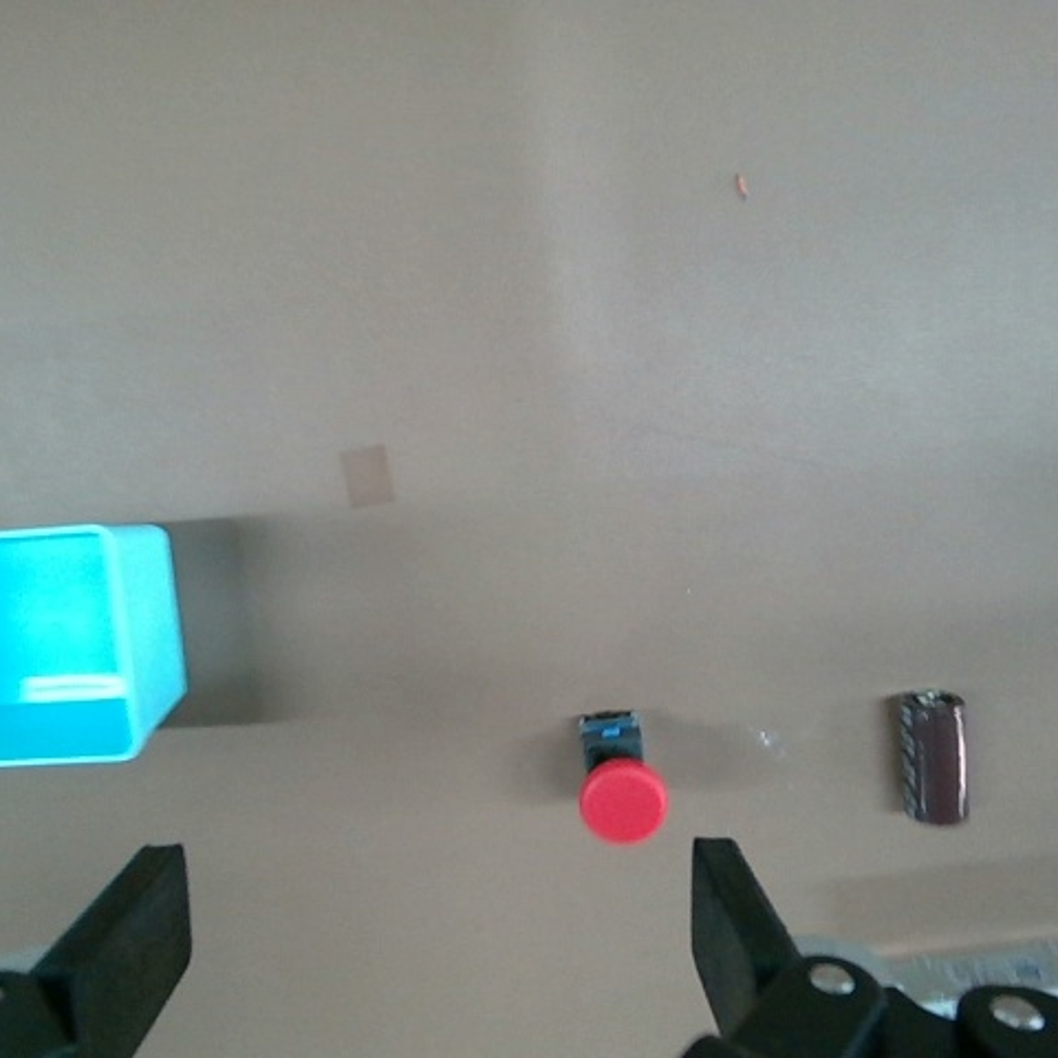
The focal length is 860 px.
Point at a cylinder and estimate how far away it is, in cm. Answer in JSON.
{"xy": [933, 757], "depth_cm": 42.7}
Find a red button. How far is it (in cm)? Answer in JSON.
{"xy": [622, 801], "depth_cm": 37.6}
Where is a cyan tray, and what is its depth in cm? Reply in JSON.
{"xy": [150, 629], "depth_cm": 41.2}
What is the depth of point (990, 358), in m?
0.417
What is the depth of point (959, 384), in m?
0.419
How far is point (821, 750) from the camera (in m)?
0.445
